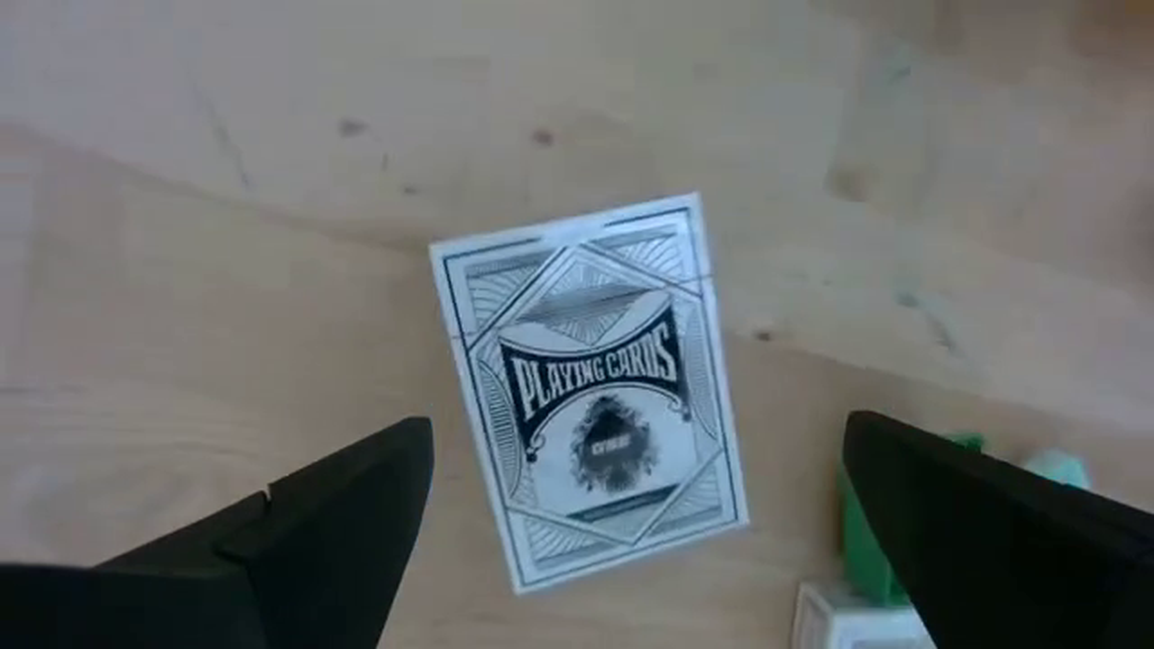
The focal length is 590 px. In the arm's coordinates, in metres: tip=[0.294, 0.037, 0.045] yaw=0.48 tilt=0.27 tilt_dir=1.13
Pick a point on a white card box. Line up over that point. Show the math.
White card box: at (603, 388)
Going straight down, the gripper lands at: (591, 382)
Offset right in the image ≈ 0.003 m
Offset up in the image ≈ -0.003 m
Image right, in the arm's axes = (cos(yaw), sin(yaw)) = (cos(0.48), sin(0.48)) = (0.887, 0.462)
Image up, in the arm's axes = (-sin(yaw), cos(yaw)) = (-0.462, 0.887)
Move = offset right × image right + offset up × image up = 0.003 × (0.887, 0.462) + (-0.003) × (-0.462, 0.887) = (0.004, -0.001) m
Goal = tip + move = (0.294, 0.037) + (0.004, -0.001) = (0.298, 0.036) m
Length of the move = √(0.004² + (-0.001)²) = 0.004 m
Lined up to begin with (within 0.02 m)? 0.004 < 0.02, so yes
